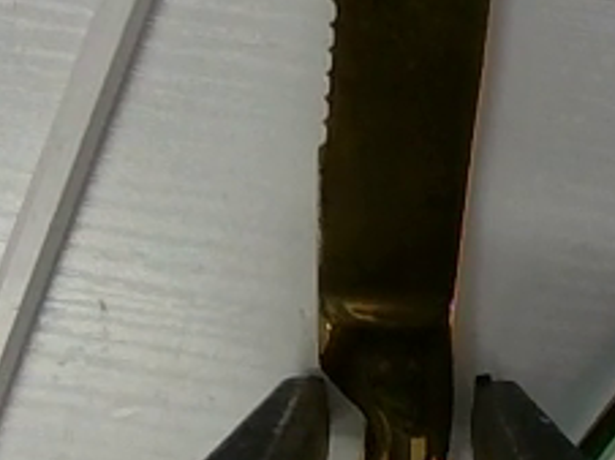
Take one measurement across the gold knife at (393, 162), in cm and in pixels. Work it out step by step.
True size ≈ 1.8 cm
Endpoints: (321, 156), (467, 169)
Size in the image = √((467 - 321)² + (169 - 156)²) = 147 px
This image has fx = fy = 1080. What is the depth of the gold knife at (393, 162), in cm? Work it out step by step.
Distance = focal length · true size / size in the image = 1080 · 1.8 / 147 = 13.2 cm
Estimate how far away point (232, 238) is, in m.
0.141
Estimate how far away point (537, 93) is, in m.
0.132
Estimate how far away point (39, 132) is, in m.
0.136
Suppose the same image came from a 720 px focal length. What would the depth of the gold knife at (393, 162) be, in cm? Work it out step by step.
Distance = focal length · true size / size in the image = 720 · 1.8 / 147 = 8.8 cm
